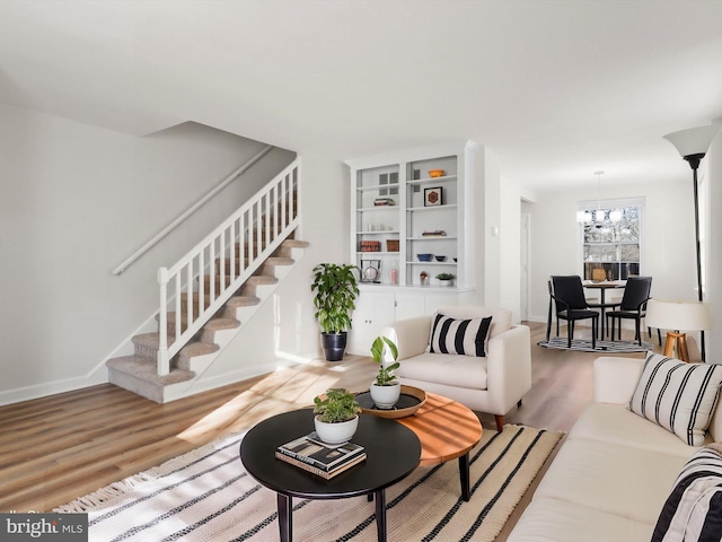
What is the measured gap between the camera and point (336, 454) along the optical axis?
1.59 meters

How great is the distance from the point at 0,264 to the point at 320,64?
314 cm

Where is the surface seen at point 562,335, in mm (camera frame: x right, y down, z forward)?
(3234, 1042, 6953)

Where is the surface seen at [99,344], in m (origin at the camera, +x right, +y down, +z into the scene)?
(-2.56, 0.72, 4.24)

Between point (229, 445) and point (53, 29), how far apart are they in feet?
8.69

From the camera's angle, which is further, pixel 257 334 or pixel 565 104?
pixel 257 334

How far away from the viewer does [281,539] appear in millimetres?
1557

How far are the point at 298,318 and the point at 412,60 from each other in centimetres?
317

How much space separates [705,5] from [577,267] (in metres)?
6.28

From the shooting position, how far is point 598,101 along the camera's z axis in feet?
11.6

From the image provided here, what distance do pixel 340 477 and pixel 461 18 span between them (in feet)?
7.64

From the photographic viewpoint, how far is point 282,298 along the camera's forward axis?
490 cm

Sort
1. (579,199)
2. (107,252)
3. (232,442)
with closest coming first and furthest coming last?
(232,442), (107,252), (579,199)

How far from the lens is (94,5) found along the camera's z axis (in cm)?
224

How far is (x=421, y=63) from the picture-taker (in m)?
2.89

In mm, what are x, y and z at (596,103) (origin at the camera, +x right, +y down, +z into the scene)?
(1958, -1394, 3604)

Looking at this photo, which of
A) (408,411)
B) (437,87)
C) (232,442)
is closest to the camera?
(408,411)

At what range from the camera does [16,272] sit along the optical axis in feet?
12.2

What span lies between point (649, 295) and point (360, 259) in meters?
4.36

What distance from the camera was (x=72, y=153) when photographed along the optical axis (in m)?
4.05

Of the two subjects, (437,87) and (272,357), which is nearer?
(437,87)

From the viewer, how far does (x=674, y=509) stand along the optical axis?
0.91 m

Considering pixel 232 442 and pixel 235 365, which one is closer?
pixel 232 442
